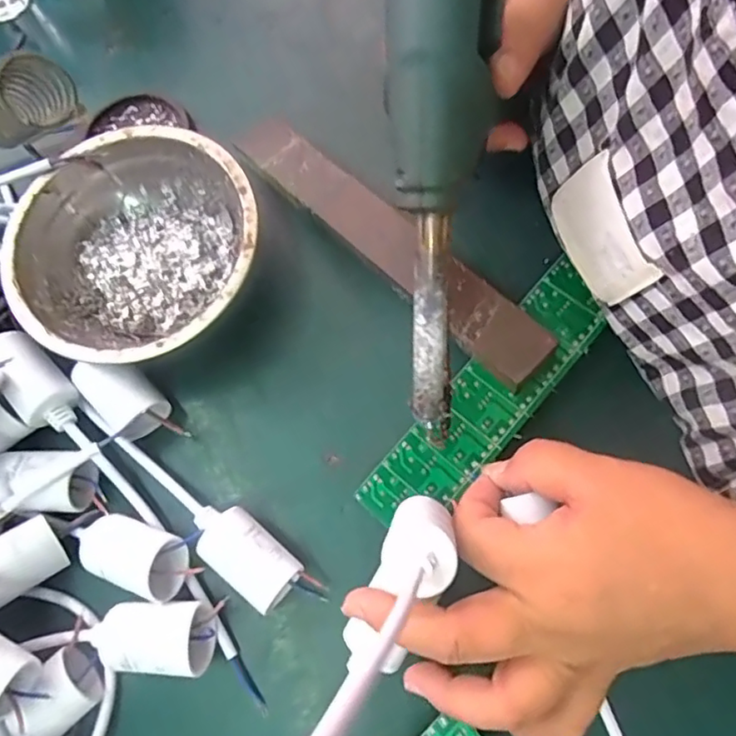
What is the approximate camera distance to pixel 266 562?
258mm

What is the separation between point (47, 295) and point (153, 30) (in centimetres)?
19.5

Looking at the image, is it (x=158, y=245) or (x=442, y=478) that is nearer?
(x=442, y=478)

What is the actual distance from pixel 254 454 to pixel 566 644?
16.5 centimetres

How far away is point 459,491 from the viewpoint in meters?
0.27

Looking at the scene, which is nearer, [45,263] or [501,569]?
[501,569]

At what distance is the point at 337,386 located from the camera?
30.5 cm

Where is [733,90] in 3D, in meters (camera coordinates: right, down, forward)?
(0.108, -0.082, 0.175)

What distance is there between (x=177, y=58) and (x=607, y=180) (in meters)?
0.28

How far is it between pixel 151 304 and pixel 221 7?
21.0cm

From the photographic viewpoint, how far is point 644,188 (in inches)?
8.77

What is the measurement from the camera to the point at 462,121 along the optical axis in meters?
0.21

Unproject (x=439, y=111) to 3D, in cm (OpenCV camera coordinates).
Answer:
(2.5, -9.1, 21.1)

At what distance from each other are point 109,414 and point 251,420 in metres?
0.07

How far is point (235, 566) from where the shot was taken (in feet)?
0.85

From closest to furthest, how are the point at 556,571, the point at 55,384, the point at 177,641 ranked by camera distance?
the point at 556,571, the point at 177,641, the point at 55,384

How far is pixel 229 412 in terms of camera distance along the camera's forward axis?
0.30 m

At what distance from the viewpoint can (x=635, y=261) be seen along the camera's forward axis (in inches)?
9.16

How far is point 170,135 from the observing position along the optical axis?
1.016 feet

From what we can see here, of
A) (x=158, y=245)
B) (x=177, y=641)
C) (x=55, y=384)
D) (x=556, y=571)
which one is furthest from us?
(x=158, y=245)

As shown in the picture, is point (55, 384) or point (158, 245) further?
point (158, 245)

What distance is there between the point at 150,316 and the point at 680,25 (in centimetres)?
26.0

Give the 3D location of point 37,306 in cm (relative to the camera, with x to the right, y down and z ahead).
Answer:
(-16.6, -3.1, 29.7)
